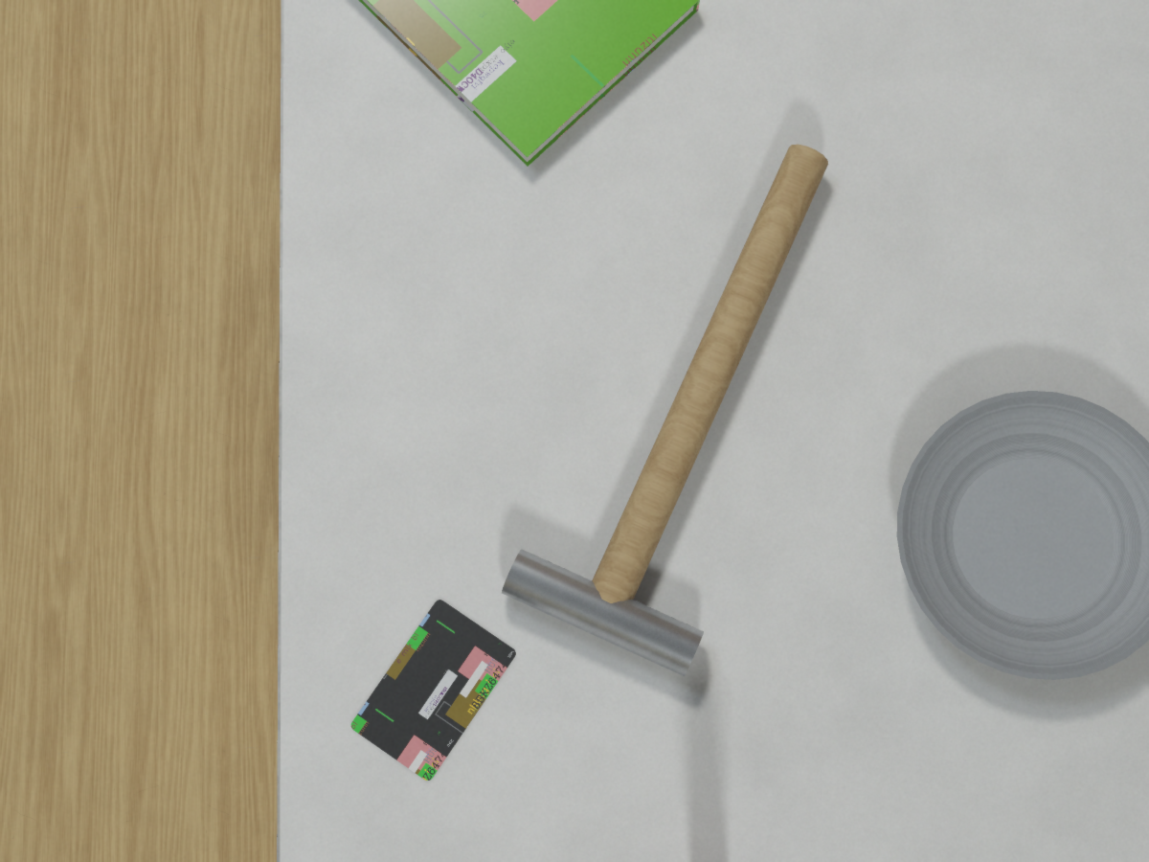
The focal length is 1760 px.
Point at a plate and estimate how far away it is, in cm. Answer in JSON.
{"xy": [1031, 534], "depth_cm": 98.4}
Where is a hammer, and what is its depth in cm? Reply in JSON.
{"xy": [676, 447], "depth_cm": 97.2}
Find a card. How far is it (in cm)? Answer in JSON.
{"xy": [433, 690], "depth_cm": 96.8}
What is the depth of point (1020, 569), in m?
0.98
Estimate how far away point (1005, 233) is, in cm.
102.4
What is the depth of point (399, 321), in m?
1.01
